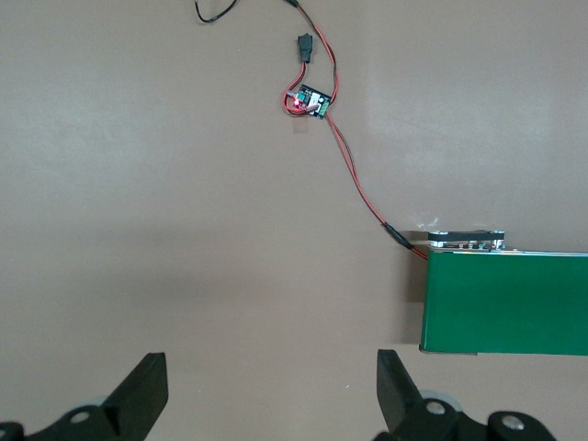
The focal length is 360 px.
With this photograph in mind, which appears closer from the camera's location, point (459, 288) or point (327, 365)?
point (459, 288)

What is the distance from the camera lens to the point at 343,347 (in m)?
0.591

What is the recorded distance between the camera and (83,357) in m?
0.595

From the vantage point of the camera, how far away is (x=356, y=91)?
53.4cm

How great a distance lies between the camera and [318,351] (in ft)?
1.944

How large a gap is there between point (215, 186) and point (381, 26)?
34.5 cm

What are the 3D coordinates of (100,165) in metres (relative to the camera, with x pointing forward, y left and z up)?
(0.552, 0.306, 0.092)

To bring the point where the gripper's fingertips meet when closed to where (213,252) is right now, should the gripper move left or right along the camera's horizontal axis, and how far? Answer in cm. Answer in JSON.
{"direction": "left", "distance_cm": 12.3}

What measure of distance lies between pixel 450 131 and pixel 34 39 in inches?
25.19

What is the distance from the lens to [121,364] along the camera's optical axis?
597 mm

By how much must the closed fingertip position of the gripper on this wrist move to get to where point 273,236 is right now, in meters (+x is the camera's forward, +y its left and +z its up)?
(0.402, 0.027, 0.043)

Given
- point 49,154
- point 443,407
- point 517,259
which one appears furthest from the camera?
point 49,154

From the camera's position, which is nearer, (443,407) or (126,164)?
(443,407)

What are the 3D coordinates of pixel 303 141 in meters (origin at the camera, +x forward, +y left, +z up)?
(0.545, -0.010, 0.126)

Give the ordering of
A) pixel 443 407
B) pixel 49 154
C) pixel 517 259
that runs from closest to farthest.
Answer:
pixel 443 407 < pixel 517 259 < pixel 49 154

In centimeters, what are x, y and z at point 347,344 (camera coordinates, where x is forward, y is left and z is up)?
(59.0, -8.5, -19.9)

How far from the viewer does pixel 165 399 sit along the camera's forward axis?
0.151 metres

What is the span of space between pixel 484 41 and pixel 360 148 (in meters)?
0.239

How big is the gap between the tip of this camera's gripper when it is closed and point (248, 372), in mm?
478

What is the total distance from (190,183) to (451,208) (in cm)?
41.1

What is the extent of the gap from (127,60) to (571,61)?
26.12 inches

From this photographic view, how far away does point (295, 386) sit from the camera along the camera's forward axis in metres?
0.602

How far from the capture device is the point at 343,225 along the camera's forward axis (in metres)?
0.563

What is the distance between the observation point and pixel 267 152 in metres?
0.548

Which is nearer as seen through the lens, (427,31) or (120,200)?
(427,31)

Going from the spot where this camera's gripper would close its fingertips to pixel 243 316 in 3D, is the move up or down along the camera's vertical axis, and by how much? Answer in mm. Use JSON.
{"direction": "down", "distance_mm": 89}

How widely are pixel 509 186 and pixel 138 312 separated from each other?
62.9 cm
